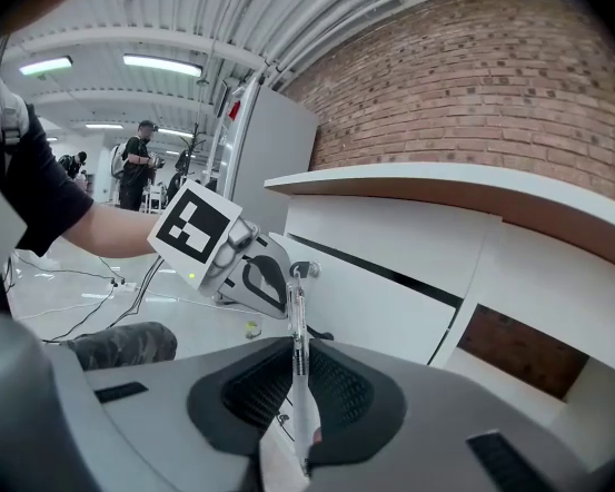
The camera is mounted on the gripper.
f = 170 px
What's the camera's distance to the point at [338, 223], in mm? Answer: 245 mm
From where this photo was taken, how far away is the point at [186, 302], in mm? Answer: 983 mm
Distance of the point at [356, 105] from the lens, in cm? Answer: 96.9 cm
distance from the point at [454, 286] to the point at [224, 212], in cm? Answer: 23.6 cm
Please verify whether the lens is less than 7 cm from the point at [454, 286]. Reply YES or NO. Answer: NO
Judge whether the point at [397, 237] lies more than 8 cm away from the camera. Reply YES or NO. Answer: YES
